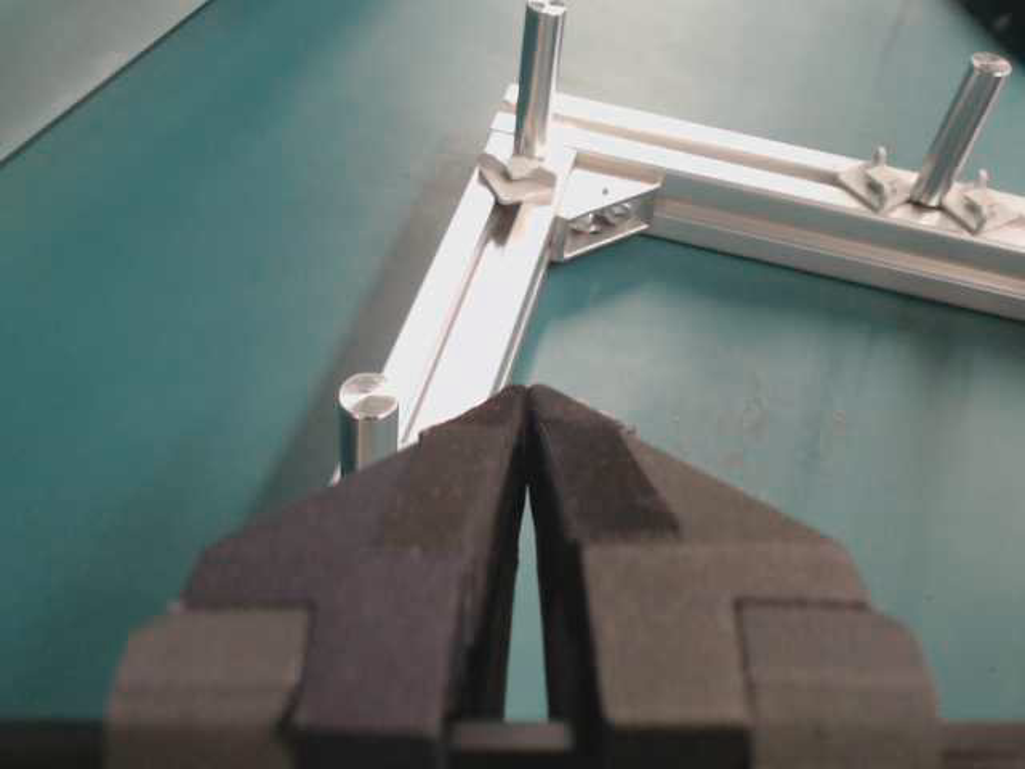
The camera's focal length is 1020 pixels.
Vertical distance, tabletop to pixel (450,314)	26 millimetres
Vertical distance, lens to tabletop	232 millimetres
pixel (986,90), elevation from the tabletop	75 millimetres
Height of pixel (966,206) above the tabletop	31 millimetres
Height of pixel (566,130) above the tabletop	27 millimetres
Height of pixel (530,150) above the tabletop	35 millimetres
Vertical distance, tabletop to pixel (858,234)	19 millimetres
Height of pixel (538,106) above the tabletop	49 millimetres
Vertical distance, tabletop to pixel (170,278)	0 millimetres
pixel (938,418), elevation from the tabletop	0 millimetres
